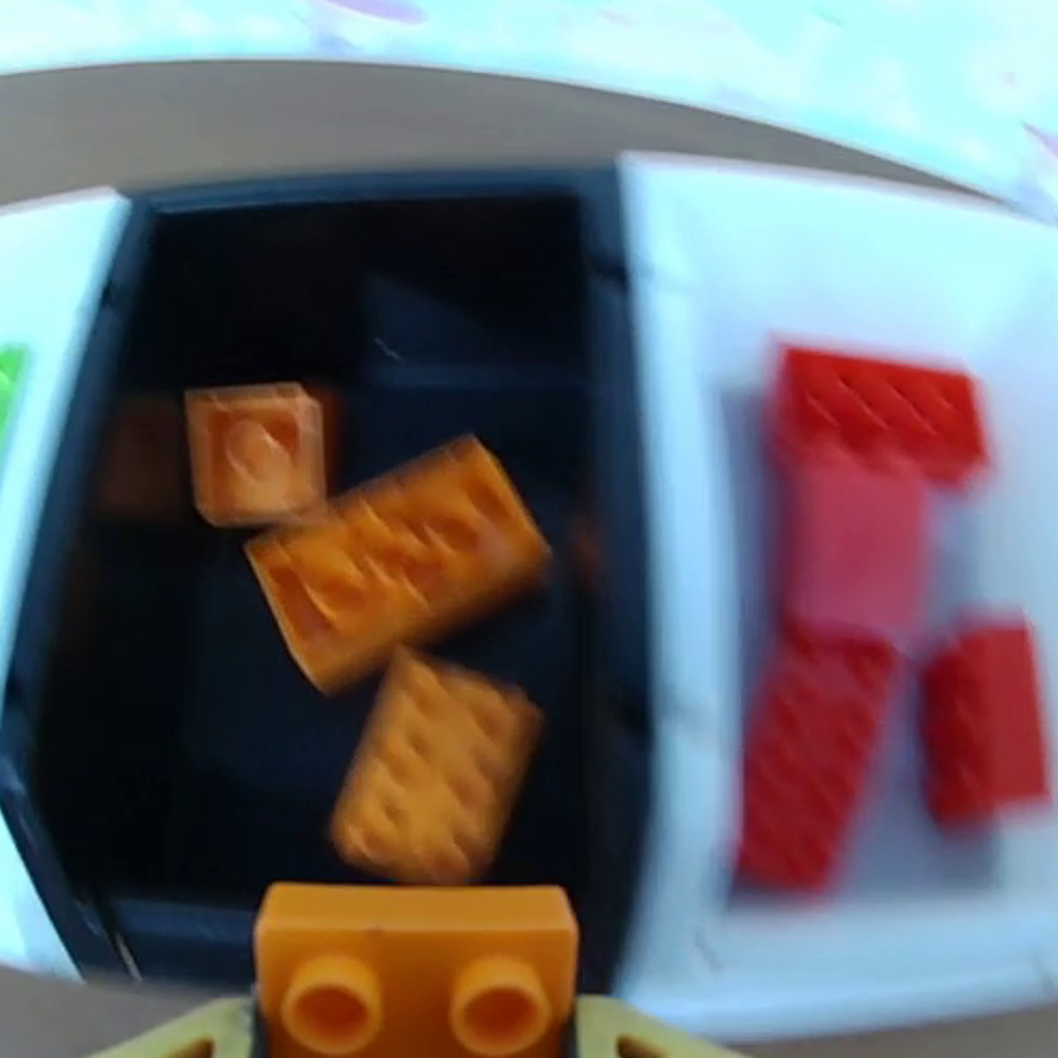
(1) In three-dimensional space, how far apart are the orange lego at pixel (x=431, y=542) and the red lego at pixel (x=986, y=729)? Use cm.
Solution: roughly 14.0 centimetres
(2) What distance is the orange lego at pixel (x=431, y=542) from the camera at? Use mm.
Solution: roughly 211 millimetres
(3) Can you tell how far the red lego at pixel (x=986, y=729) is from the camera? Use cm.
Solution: roughly 17.4 centimetres
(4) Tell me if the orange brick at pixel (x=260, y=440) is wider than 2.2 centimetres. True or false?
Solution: true
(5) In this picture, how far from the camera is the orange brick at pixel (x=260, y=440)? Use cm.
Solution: roughly 22.1 centimetres
